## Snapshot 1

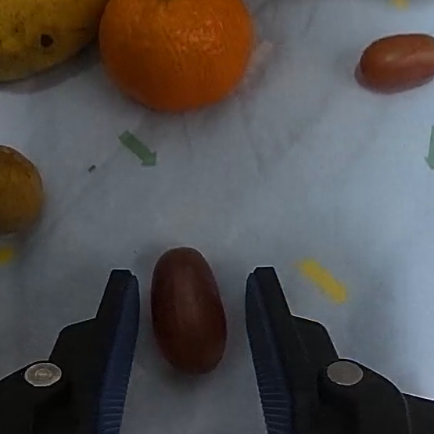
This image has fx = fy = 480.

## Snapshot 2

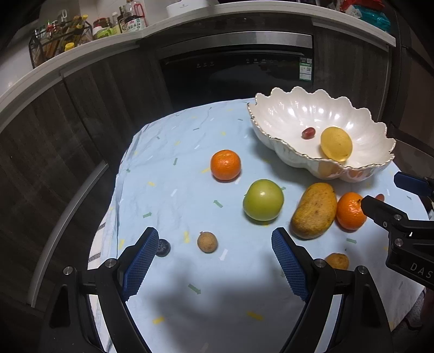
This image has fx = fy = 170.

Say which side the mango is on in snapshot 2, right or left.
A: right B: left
A
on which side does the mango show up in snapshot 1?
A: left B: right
A
